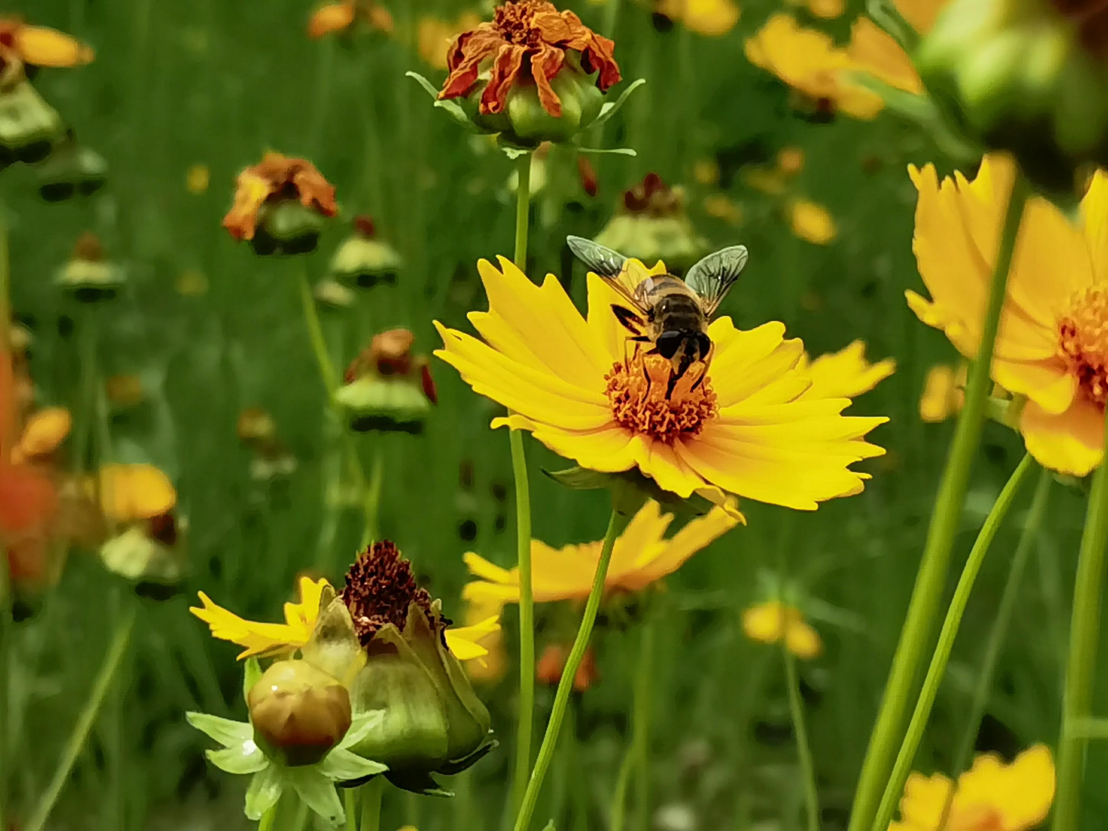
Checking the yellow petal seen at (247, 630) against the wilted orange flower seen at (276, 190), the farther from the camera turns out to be the wilted orange flower.
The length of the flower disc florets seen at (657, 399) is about 1 centimeter.
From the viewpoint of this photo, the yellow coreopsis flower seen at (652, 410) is 19 centimeters away.
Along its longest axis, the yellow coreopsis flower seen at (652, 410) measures 5 centimeters.
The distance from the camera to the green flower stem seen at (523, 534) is 17 centimeters.
